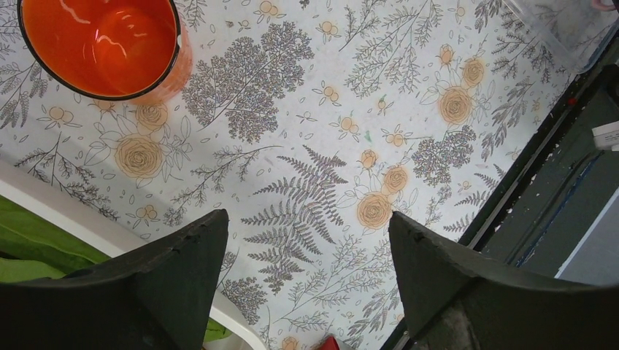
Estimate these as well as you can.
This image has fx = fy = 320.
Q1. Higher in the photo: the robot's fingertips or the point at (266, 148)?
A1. the point at (266, 148)

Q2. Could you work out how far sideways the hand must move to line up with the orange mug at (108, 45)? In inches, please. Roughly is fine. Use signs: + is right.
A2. -7

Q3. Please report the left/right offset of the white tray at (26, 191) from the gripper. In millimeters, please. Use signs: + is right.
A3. -184

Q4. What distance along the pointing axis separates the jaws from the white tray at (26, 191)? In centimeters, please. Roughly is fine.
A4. 4

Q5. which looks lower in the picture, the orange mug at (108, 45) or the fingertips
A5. the fingertips

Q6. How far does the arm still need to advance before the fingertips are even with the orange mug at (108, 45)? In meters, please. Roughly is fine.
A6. 0.17

